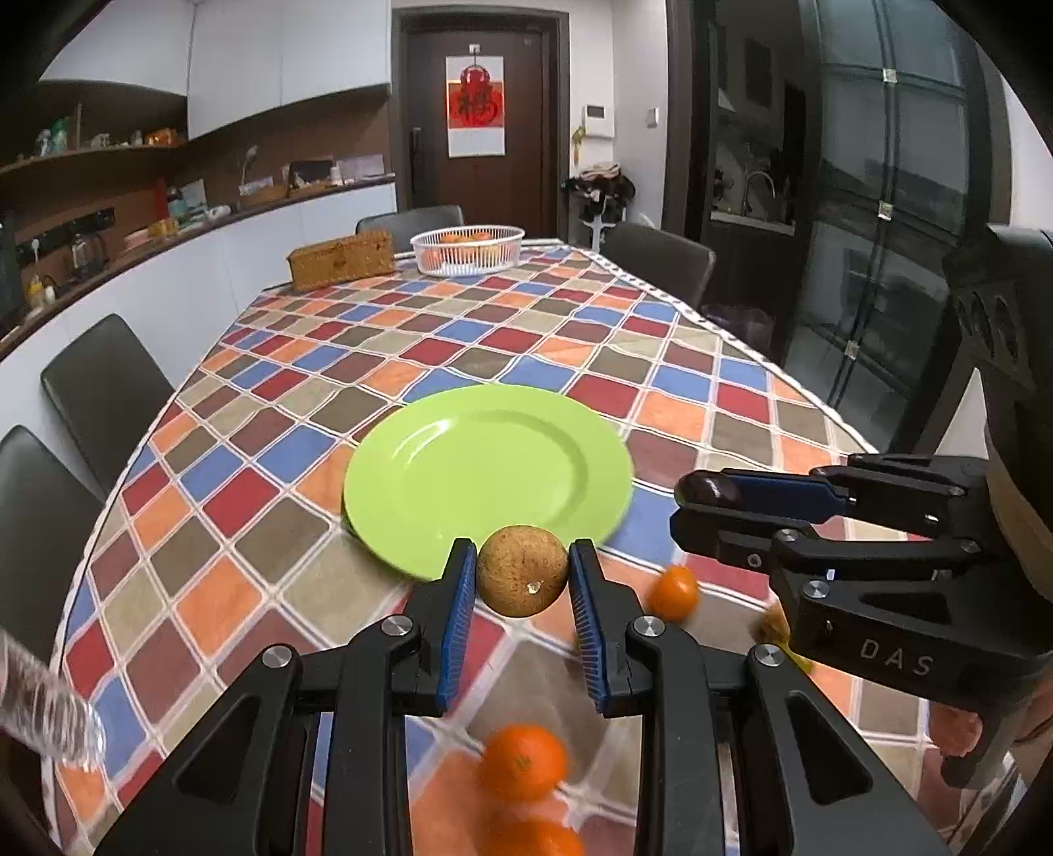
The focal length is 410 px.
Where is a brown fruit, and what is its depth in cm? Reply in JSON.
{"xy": [520, 571], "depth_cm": 11.1}
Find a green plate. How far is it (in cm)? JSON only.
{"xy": [469, 461], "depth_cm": 32.8}
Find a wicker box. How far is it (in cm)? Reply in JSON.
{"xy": [353, 257], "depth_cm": 80.0}
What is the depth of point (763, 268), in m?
1.98
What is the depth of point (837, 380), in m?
1.09
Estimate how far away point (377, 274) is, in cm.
84.5
